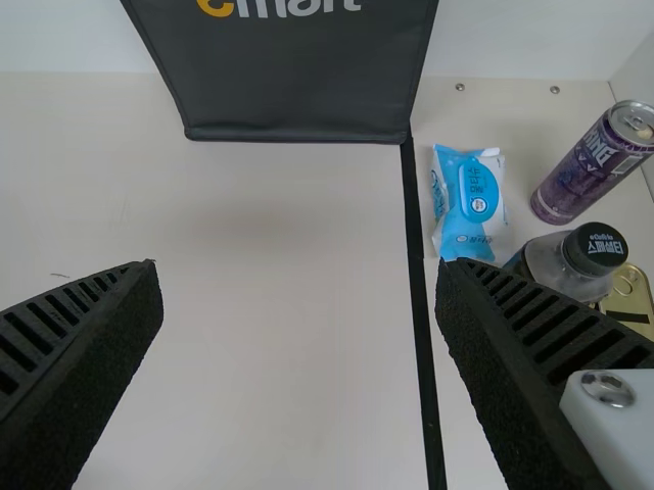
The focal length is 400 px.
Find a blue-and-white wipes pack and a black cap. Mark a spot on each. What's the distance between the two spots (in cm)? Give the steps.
Blue-and-white wipes pack: at (468, 202), depth ≈ 43.6 cm
Black cap: at (595, 249), depth ≈ 29.3 cm
Difference in the image plane ≈ 6.6 cm
Depth difference = 43.6 − 29.3 = 14.3 cm
Distance = √(difference in the image plane² + depth difference²) = √(6.6² + 14.3²) = 15.7 cm
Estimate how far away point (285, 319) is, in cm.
44.1
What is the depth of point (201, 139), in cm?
53.8
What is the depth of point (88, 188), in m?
0.509
